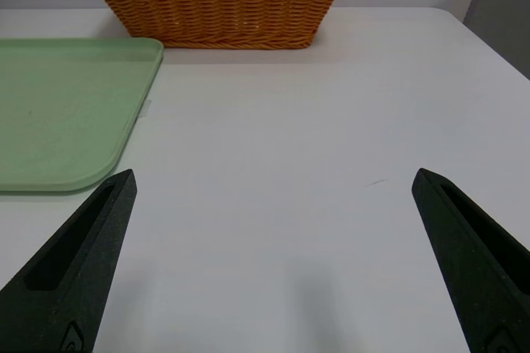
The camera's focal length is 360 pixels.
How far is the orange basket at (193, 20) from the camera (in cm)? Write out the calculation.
Real size ≈ 23.1 cm
Opposite edges: (122, 21), (320, 21)
Apparent size = 320 - 122 = 198 px
Depth = focal length × real size / apparent size = 360 × 23.1 / 198 = 42.0 cm
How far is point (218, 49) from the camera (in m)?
0.444
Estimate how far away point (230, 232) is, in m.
0.235
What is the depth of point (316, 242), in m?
0.227
